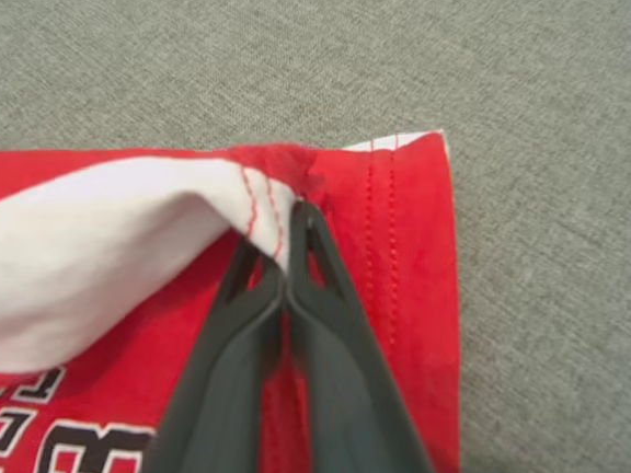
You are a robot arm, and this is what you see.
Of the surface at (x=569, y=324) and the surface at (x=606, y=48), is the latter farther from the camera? yes
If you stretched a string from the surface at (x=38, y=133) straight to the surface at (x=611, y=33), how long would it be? approximately 7 inches
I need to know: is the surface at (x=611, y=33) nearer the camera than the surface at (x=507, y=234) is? no
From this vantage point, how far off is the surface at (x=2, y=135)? approximately 6 inches
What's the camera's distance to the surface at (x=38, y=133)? approximately 6 inches
